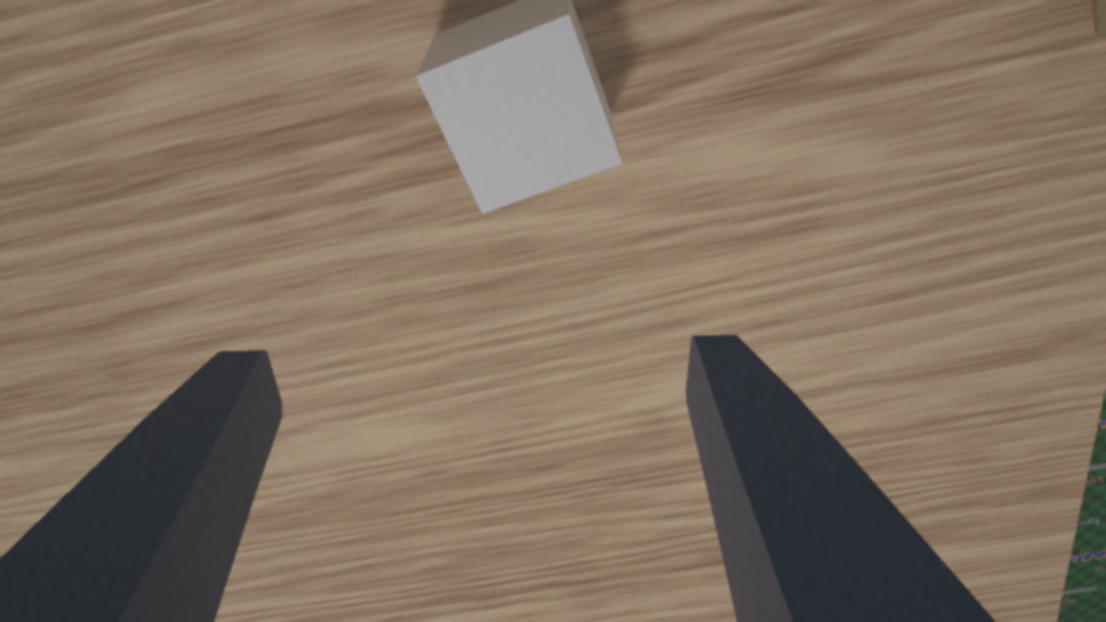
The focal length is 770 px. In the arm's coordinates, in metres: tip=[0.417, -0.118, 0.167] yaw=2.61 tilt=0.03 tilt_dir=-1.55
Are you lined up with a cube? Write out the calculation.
Cube: pixel (519, 101)
Going straight down, the gripper lands at: (510, 101)
Gap right in the image ≈ 0.002 m
Gap up in the image ≈ 0.000 m
Image right, in the arm's axes = (cos(yaw), sin(yaw)) = (cos(2.61), sin(2.61)) = (-0.862, 0.507)
Image up, in the arm's axes = (-sin(yaw), cos(yaw)) = (-0.507, -0.862)
Move = gap right × image right + gap up × image up = 0.002 × (-0.862, 0.507) + 0.000 × (-0.507, -0.862) = (-0.002, 0.001) m
Goal = tip + move = (0.417, -0.118) + (-0.002, 0.001) = (0.415, -0.117) m
Length of the move = √((-0.002)² + 0.001²) = 0.002 m
Lined up (within 0.02 m)? 0.002 < 0.02, so yes
